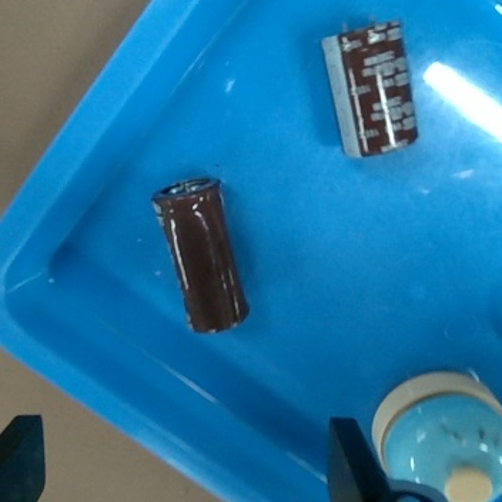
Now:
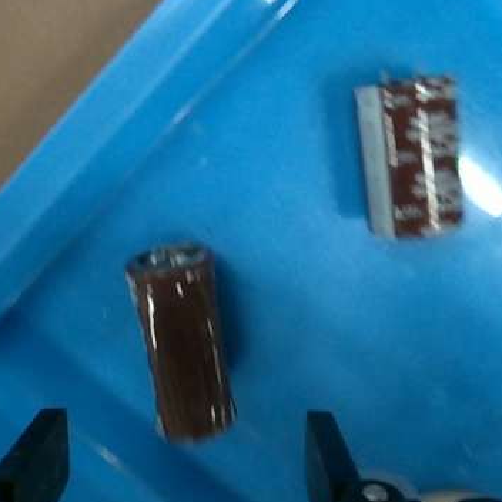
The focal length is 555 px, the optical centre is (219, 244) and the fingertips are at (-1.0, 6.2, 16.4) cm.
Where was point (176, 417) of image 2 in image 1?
[200, 315]
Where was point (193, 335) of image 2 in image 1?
[208, 246]
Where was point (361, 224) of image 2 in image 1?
[337, 148]
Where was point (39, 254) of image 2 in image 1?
[85, 192]
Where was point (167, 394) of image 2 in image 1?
[192, 297]
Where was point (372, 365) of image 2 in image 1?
[360, 267]
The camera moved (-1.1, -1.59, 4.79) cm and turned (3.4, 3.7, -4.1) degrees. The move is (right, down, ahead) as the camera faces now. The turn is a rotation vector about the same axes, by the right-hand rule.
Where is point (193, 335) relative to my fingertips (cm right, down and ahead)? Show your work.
In image 1: (208, 246)
Lens distortion: small
Without the rotation = (208, 246) rotated by (-3.4, -3.7, 4.1) degrees = (171, 277)
Shift in y = 277 - 335 = -58 px
Pixels from centre = 277 - 244 = 33 px
Depth = (focal length · move down - pixels from centre · move ahead) / shift = (555 · (-1.59) - 33 · 4.79) / (-58) = (-882.45 - 158.07) / (-58) = -1040.52 / (-58) = 17.9 cm
Right of the camera = (x - centre x) · depth / focal length = (193 - 219) · 17.9 / 555 = -0.8 cm
Down from the camera = (y - centre y) · depth / focal length = (335 - 244) · 17.9 / 555 = 2.9 cm
From the fingertips = (right, down, depth) - fingertips = (-0.8, 2.9, 17.9) - (-1.0, 6.2, 16.4) = (0.2, -3.3, 1.5) cm
Would the fingertips close on that exact spot? no
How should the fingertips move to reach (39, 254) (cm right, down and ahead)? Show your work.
In image 1: (85, 192)
Lens distortion: small
Without the rotation = (85, 192) rotated by (-3.4, -3.7, 4.1) degrees = (50, 214)
Shift in y = 214 - 254 = -40 px
Pixels from centre = 214 - 244 = -30 px
Depth = (focal length · move down - pixels from centre · move ahead) / shift = (555 · (-1.59) - (-30) · 4.79) / (-40) = (-882.45 - (-143.7)) / (-40) = -738.75 / (-40) = 18.5 cm
Right of the camera = (x - centre x) · depth / focal length = (39 - 219) · 18.5 / 555 = -6.0 cm
Down from the camera = (y - centre y) · depth / focal length = (254 - 244) · 18.5 / 555 = 0.3 cm
From the fingertips = (right, down, depth) - fingertips = (-6.0, 0.3, 18.5) - (-1.0, 6.2, 16.4) = (-5.0, -5.9, 2.1) cm
Would the fingertips close on that exact spot? no
